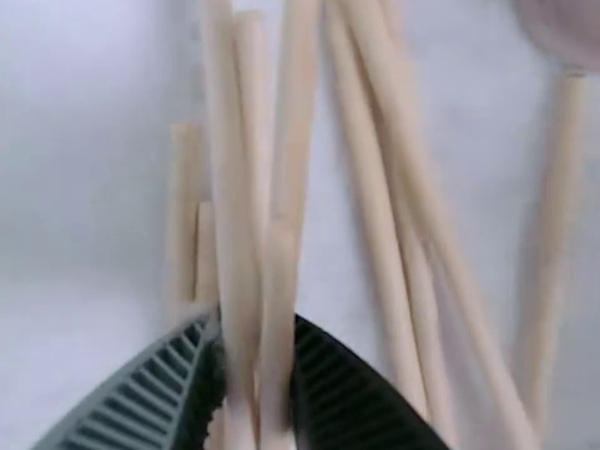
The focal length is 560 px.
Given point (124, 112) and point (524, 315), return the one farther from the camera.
point (524, 315)
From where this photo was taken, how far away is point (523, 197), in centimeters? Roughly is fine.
12 cm
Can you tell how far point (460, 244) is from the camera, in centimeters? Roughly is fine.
12 cm
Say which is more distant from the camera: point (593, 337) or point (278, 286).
point (593, 337)
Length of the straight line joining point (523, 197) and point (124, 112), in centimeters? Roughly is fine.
8 cm
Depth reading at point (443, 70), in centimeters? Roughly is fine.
11 cm
